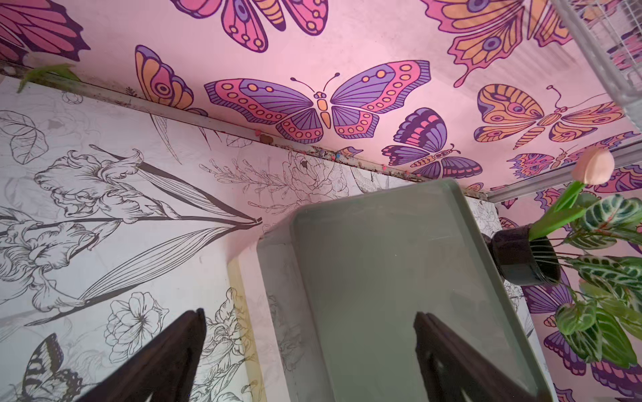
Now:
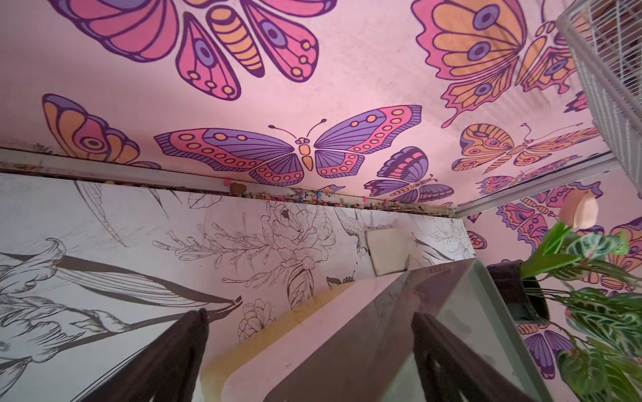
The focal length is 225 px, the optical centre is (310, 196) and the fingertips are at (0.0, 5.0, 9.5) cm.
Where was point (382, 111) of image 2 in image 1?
[390, 66]
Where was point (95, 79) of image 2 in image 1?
[168, 33]
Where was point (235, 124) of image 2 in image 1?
[264, 76]
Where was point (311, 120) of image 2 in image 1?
[326, 73]
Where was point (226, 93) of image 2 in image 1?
[257, 46]
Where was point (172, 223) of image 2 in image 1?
[213, 154]
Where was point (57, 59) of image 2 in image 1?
[147, 17]
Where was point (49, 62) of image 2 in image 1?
[143, 19]
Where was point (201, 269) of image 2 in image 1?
[233, 191]
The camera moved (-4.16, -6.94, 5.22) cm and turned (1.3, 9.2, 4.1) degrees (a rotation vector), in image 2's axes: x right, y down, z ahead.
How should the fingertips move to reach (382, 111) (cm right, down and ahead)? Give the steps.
Match in image 1: (390, 66)
Lens distortion: small
Without the rotation = (390, 66) rotated by (-1.3, -9.2, -4.1) degrees = (342, 74)
Disparity in x = 342 - 382 = -40 px
Pixels from centre = 342 - 310 = 32 px
Depth = (focal length × move right - pixels from centre × move ahead) / disparity = (225 × (-4.16) - 32 × 5.22) / (-40) = (-936 - 167.04) / (-40) = -1103.04 / (-40) = 27.6 cm
Right of the camera ≈ 8.8 cm
Down from the camera ≈ -9.8 cm
From the fingertips = (right, down, depth) - fingertips = (8.8, -9.8, 27.6) - (0.0, 5.0, 9.5) = (8.8, -14.8, 18.1) cm
Between the fingers? no
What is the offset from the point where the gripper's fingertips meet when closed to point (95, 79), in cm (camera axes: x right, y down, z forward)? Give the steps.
Match in image 1: (168, 33)
Lens distortion: small, but non-square pixels can throw off triangulation
Depth by eye ≈ 17.4 cm
Right of the camera ≈ -16.7 cm
Down from the camera ≈ -8.6 cm
From the fingertips = (right, down, depth) - fingertips = (-16.7, -8.6, 17.4) - (0.0, 5.0, 9.5) = (-16.7, -13.6, 7.9) cm
Between the fingers? no
